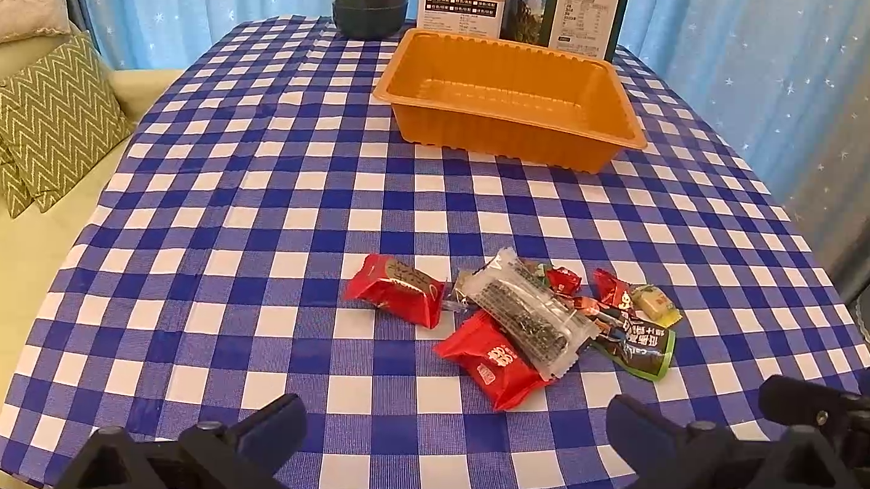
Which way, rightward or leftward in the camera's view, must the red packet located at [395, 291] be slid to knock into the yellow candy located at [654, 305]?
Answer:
rightward
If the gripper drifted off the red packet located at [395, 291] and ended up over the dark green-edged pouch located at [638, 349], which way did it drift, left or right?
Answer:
right
